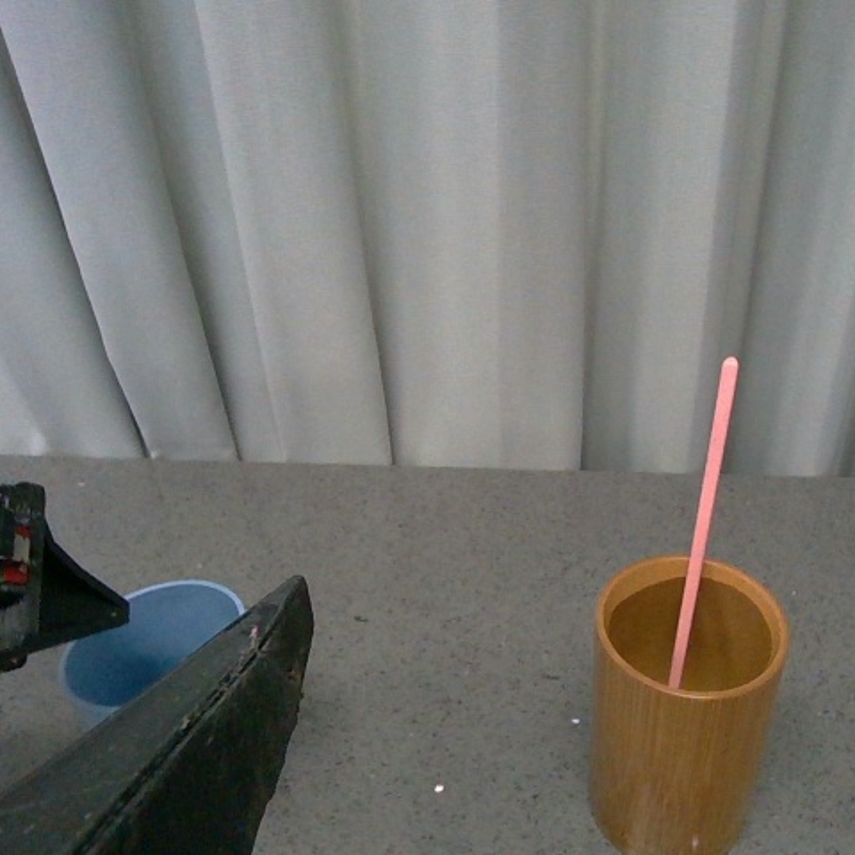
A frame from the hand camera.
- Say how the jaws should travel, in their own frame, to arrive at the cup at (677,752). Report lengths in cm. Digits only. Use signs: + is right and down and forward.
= [+5.2, +18.5, +10.8]
